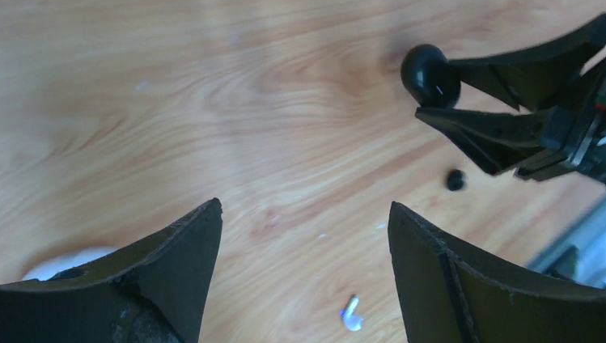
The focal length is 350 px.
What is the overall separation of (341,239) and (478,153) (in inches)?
5.35

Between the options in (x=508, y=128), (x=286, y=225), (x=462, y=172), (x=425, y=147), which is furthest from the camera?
(x=462, y=172)

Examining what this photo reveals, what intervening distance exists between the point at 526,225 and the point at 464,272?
0.518 m

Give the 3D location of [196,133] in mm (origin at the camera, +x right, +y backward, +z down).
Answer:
(-70, -229, -25)

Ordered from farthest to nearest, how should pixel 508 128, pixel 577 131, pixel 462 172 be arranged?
pixel 462 172
pixel 508 128
pixel 577 131

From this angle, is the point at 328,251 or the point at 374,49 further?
the point at 328,251

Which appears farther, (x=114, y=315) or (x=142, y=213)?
(x=142, y=213)

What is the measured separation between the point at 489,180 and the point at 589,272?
0.472m

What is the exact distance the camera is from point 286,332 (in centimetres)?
31.0

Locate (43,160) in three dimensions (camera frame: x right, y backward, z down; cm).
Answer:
(-14.1, -19.0, -0.6)

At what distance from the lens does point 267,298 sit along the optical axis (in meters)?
0.291

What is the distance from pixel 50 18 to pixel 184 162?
103mm

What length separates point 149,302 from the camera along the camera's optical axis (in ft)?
0.265

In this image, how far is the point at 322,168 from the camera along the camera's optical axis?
28.9cm

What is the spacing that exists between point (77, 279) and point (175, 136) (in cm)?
16.5

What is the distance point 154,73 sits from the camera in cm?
20.8

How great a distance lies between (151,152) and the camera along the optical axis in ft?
0.716

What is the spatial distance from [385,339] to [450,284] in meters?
0.347

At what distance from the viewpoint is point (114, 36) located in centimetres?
19.3

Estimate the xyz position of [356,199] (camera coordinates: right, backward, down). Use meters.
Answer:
(0.048, -0.316, 0.025)

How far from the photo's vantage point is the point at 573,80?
8.21 inches

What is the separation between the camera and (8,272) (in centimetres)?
19.4

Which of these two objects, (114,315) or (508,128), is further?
(508,128)
